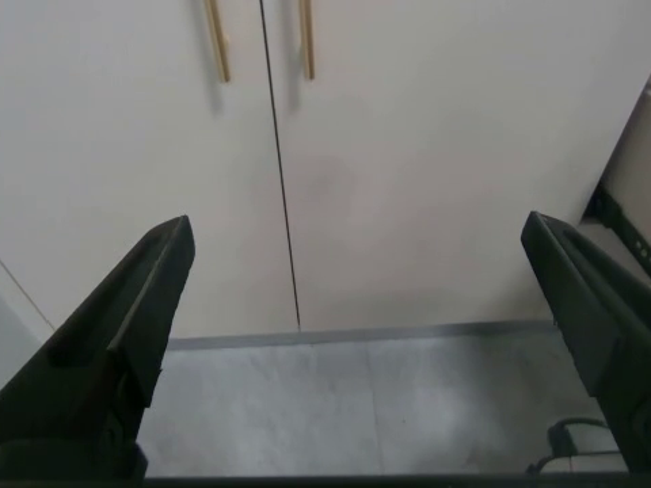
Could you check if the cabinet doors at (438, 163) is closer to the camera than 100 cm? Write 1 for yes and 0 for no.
1

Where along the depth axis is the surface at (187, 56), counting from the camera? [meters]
Around 0.411 m.

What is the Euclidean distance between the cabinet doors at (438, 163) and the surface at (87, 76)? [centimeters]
Around 37.8 cm.

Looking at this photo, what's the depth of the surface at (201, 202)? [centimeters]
Around 53.3 cm.

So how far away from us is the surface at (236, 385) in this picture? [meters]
Around 0.804 m.

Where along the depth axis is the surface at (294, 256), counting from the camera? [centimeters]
Around 61.1 cm.

